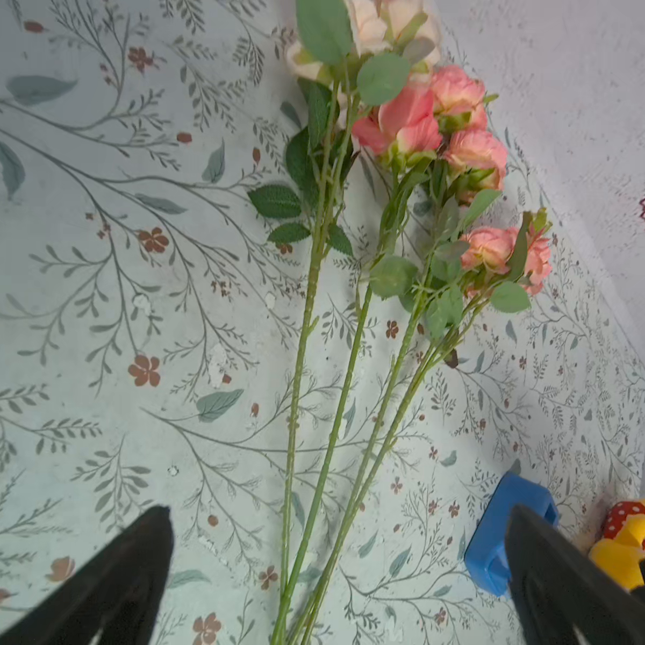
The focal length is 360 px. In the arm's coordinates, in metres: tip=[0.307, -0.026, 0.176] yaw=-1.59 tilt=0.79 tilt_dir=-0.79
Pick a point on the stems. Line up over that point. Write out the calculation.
Stems: pixel (350, 365)
Going straight down, the gripper lands at: (196, 418)
Gap right in the picture ~ 0.111 m
Gap up in the picture ~ 0.030 m
Picture right, in the arm's axes = (cos(yaw), sin(yaw)) = (cos(-1.59), sin(-1.59)) = (-0.019, -1.000)
Picture up, in the arm's axes = (-sin(yaw), cos(yaw)) = (1.000, -0.019)
Move = gap right * picture right + gap up * picture up = 0.111 * (-0.019, -1.000) + 0.030 * (1.000, -0.019) = (0.028, -0.112) m
New position = tip + move = (0.307, -0.026) + (0.028, -0.112) = (0.335, -0.138) m
Length of the move = sqrt(0.028**2 + (-0.112)**2) = 0.115 m
Lined up to begin with (within 0.02 m)? 0.115 >= 0.02, so no
